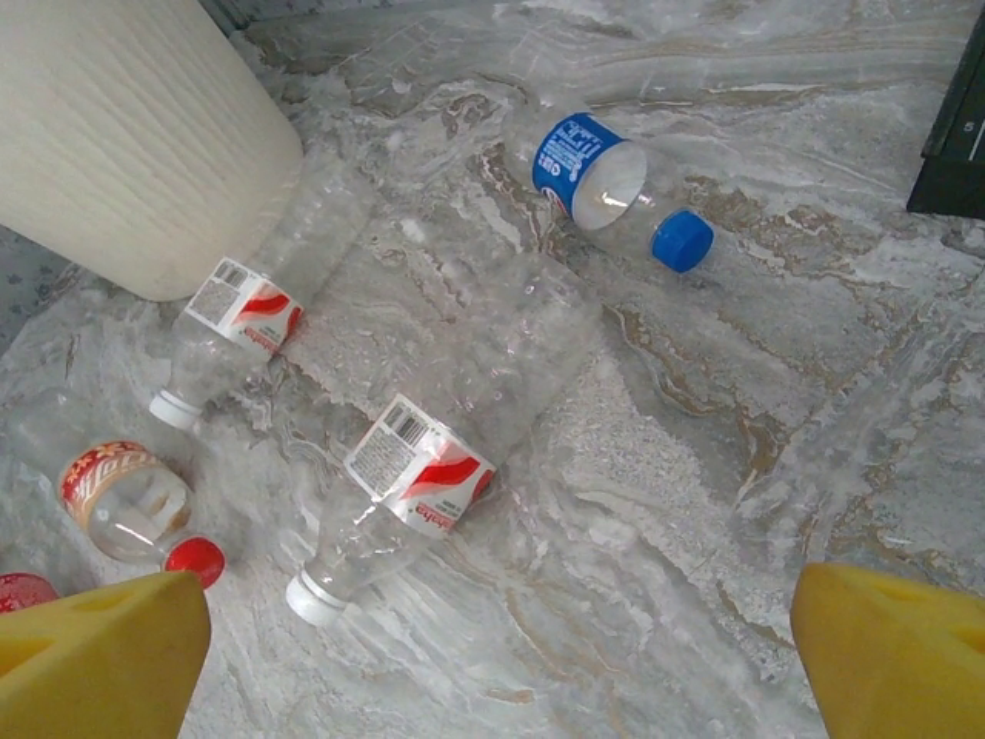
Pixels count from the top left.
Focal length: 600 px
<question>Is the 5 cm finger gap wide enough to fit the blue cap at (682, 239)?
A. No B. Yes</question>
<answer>B</answer>
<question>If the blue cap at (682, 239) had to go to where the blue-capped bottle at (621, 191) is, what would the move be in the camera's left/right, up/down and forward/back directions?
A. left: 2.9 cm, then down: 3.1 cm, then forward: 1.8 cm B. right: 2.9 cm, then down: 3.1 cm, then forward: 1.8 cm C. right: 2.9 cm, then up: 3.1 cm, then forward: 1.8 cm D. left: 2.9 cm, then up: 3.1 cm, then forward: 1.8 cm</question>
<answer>D</answer>
